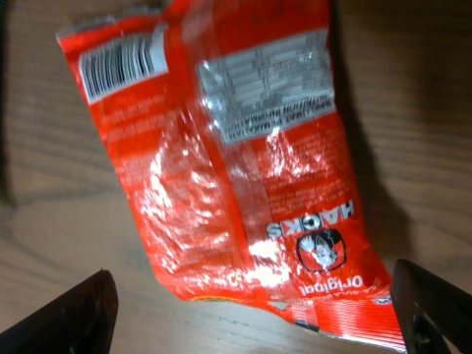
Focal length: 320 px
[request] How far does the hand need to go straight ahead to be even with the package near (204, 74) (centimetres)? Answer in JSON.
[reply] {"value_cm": 3.9}
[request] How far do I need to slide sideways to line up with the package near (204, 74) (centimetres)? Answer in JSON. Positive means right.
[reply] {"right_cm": -1.4}
